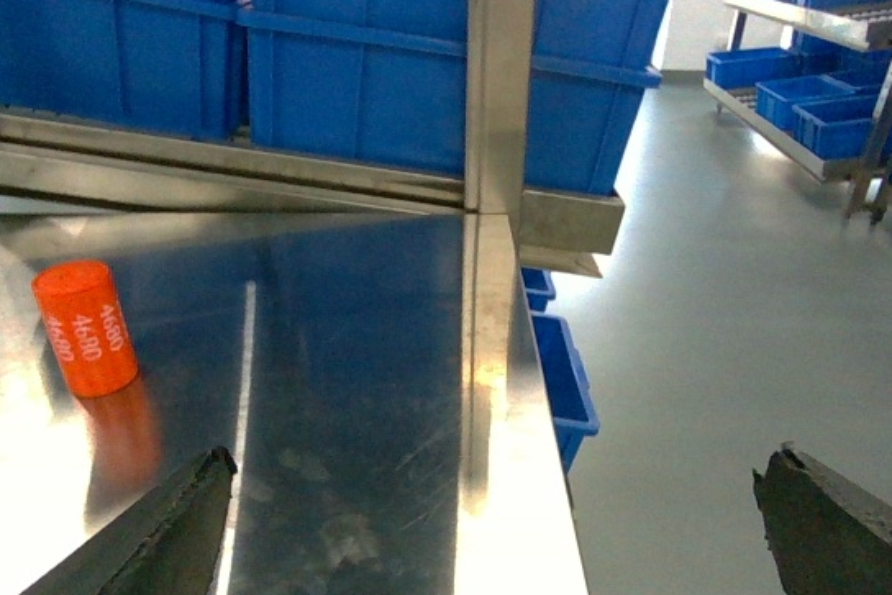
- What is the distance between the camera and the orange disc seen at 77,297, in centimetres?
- 41.3 centimetres
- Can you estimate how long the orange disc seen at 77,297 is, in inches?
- 3.6 inches
